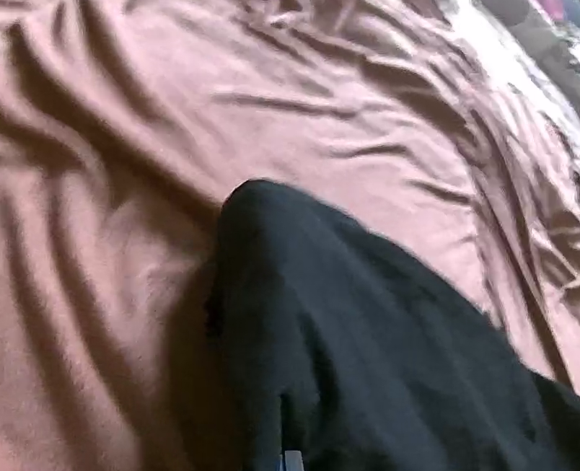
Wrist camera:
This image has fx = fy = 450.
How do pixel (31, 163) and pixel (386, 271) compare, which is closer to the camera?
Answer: Pixel (31, 163)
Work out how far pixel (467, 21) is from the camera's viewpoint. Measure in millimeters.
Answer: 823 mm
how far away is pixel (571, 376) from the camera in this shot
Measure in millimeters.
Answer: 400 mm
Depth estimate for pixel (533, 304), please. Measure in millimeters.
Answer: 395 mm
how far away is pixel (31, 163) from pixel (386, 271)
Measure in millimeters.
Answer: 176 mm
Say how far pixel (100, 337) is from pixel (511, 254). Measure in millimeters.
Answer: 396 mm
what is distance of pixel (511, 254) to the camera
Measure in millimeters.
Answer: 416 mm
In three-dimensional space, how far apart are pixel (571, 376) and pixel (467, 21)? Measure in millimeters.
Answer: 747 mm
